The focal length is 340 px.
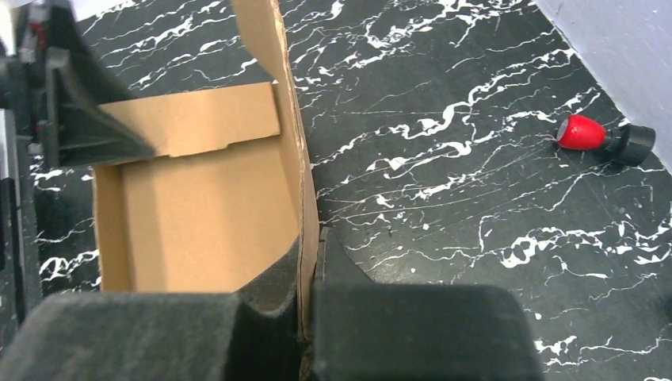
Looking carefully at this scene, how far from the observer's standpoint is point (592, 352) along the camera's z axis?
318mm

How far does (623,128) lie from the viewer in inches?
13.65

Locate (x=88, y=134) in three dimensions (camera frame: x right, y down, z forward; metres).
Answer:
(-0.213, -0.051, 0.292)

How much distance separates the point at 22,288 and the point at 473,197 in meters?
0.543

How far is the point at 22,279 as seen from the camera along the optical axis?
0.415 metres

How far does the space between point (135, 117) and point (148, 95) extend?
0.156 meters

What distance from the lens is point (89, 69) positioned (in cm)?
31.6

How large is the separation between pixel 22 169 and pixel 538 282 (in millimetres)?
653

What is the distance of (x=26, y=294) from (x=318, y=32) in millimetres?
489

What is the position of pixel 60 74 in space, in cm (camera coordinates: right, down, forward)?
(-19.6, -8.5, 24.2)

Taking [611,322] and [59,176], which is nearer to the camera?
[611,322]

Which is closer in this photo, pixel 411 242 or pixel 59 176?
pixel 411 242

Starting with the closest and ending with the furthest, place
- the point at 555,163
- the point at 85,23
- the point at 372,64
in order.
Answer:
1. the point at 555,163
2. the point at 372,64
3. the point at 85,23

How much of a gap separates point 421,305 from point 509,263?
365mm

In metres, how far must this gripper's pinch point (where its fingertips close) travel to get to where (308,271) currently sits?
0.054

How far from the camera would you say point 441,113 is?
0.409 meters

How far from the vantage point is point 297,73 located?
451mm

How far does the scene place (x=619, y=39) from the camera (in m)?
0.359

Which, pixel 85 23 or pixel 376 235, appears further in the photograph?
pixel 85 23

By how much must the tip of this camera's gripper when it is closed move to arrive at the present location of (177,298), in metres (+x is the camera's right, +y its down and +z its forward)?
(-0.007, -0.008, -0.116)

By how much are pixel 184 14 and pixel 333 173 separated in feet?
1.135

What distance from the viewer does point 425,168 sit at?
39.1 centimetres

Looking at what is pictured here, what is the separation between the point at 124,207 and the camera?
0.367m

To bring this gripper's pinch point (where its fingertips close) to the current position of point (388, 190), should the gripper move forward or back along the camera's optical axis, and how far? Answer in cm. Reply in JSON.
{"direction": "forward", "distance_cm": 24.0}

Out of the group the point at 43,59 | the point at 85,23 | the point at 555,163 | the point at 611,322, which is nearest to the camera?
the point at 43,59

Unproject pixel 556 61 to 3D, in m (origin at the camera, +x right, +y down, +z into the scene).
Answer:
(0.266, -0.160, 0.411)

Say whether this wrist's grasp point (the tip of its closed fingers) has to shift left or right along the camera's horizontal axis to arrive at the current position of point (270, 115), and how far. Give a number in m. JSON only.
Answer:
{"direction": "left", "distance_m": 0.064}
